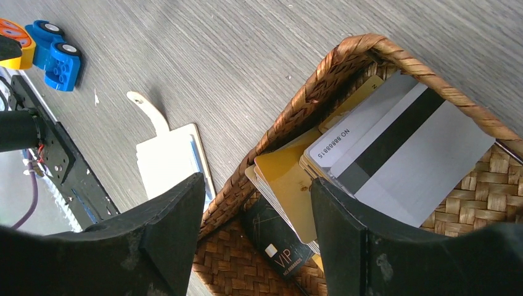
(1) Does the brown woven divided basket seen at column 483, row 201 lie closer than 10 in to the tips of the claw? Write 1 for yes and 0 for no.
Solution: 1
